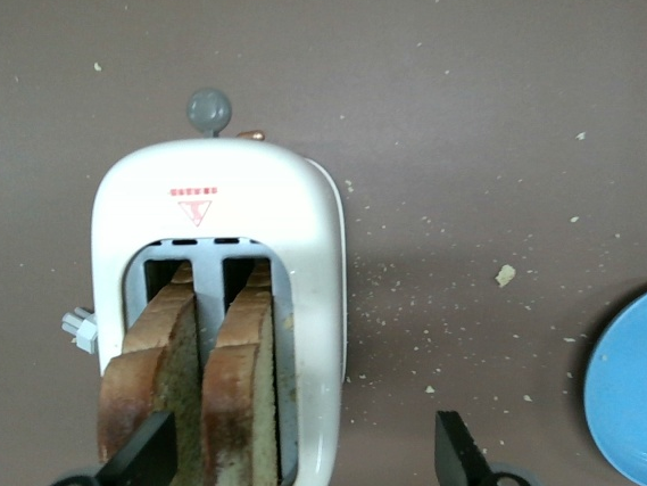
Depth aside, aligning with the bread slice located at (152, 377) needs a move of 6.1 cm to the left and 1.3 cm up.
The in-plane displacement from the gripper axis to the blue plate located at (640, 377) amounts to 28.3 cm to the right and 6.7 cm down.
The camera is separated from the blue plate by 39.0 cm.
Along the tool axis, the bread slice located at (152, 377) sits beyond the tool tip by 0.9 cm.
